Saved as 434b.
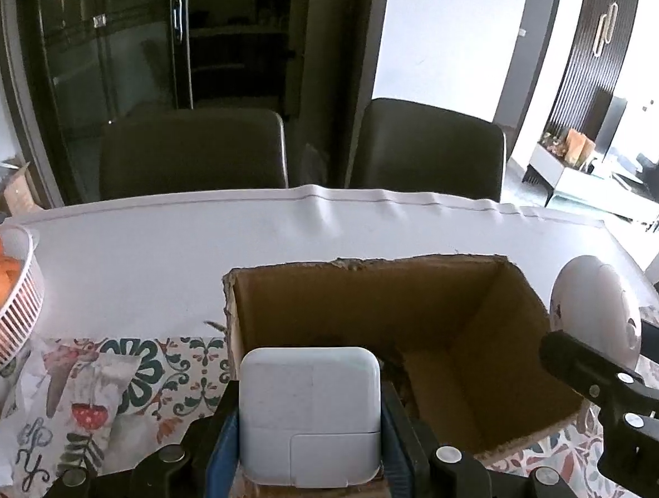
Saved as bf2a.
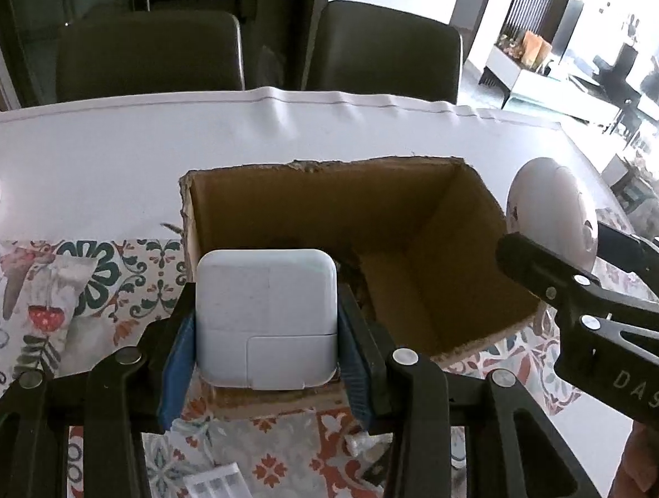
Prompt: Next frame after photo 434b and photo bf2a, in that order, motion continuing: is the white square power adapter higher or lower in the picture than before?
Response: higher

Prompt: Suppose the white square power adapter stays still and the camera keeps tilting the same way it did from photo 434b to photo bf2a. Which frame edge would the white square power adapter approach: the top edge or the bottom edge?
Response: the top edge

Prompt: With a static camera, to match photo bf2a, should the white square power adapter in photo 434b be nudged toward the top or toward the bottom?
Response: toward the top

